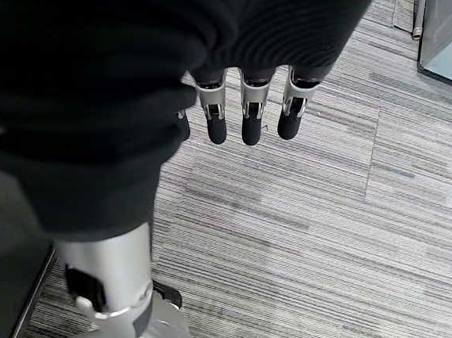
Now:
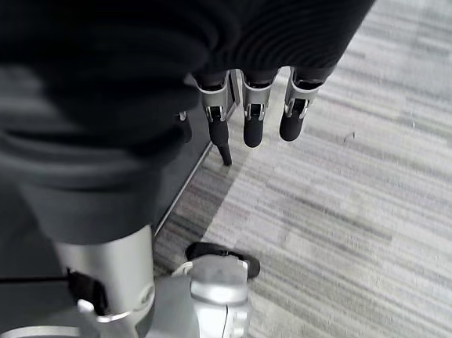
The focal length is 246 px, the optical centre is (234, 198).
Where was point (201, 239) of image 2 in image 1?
hidden
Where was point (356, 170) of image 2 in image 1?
[271, 164]
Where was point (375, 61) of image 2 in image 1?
hidden
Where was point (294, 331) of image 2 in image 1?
[229, 337]
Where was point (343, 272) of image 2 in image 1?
[269, 268]
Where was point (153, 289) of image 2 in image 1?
on the gripper
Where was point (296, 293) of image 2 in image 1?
[227, 298]
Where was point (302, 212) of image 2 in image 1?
[225, 214]
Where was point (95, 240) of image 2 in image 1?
on the gripper
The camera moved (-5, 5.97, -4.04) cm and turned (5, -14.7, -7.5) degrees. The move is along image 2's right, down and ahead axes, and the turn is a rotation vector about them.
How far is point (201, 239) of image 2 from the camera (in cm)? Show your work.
Match in image 1: hidden, so can't triangulate
Depth ≈ 61.7 cm
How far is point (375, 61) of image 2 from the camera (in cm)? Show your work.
Match in image 1: hidden, so can't triangulate
Depth ≈ 72.1 cm
